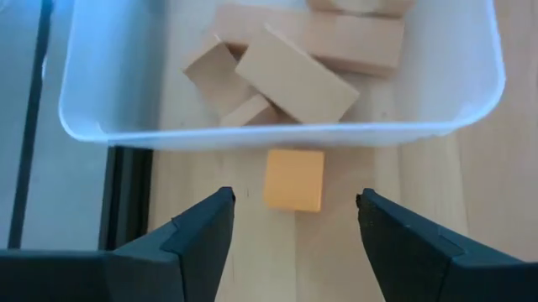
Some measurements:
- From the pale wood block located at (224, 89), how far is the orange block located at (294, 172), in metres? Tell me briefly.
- Roughly 0.072 metres in a straight line.
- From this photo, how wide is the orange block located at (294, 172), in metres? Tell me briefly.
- Probably around 0.029 metres.
